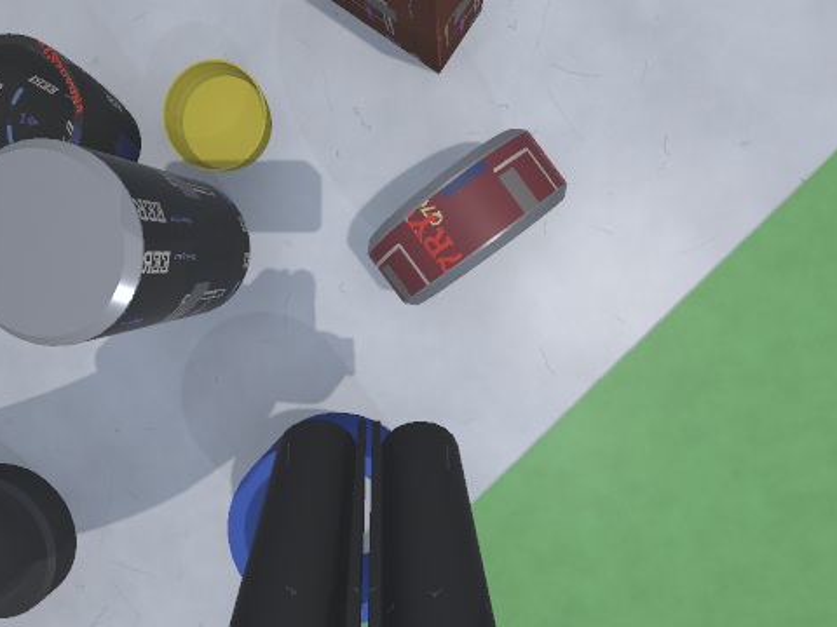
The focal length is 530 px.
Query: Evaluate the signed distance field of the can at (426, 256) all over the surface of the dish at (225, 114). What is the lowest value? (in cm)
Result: 7.8 cm
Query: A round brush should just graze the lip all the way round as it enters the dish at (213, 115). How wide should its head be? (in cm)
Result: 5.2 cm
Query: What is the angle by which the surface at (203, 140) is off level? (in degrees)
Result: 0 deg
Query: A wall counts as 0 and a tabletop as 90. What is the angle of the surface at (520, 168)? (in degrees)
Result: 52 deg
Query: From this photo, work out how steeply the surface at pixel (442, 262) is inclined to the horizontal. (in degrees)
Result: 24 deg
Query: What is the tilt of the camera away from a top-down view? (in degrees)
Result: 7 deg
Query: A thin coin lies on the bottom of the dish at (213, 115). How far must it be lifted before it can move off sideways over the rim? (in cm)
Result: 1.4 cm
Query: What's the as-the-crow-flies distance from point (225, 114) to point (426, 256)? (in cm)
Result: 15.2 cm
